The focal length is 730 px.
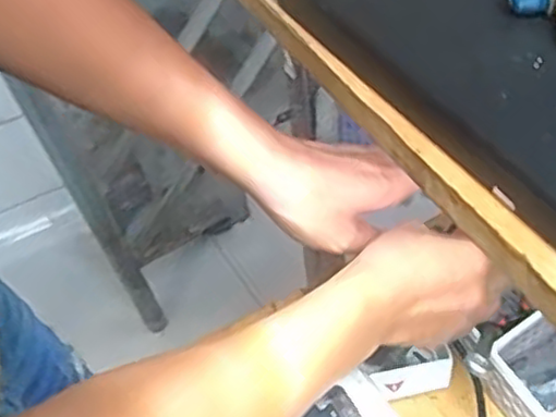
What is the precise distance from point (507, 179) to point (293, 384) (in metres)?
0.19

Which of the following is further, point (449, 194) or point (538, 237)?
point (449, 194)

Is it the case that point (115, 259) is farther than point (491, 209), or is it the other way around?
point (115, 259)

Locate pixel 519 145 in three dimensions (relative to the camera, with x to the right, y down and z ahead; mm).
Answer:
(85, -22, 247)

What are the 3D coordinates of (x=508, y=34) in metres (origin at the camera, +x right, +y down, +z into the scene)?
(0.095, -0.072, 0.289)

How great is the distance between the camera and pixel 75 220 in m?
1.64

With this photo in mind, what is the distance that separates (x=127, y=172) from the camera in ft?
5.03

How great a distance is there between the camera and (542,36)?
287 mm

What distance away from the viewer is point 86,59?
0.43 m

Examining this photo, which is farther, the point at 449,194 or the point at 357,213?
the point at 357,213

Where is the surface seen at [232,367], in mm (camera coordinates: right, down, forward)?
(-21, 79, 373)

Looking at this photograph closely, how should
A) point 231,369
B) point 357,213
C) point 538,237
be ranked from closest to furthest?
point 538,237 → point 231,369 → point 357,213

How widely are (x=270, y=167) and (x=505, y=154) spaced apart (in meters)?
0.23

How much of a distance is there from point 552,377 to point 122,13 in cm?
42.6

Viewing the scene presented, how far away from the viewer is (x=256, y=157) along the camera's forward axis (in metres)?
0.46

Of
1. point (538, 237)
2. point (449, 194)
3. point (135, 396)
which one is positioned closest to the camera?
point (538, 237)

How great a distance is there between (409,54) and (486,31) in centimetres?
3.7

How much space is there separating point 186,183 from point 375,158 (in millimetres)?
1005

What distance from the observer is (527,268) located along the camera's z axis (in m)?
0.24

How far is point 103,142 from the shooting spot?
1664 millimetres

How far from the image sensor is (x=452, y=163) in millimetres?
273

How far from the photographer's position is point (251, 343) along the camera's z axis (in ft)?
1.29

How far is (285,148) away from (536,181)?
0.25 meters
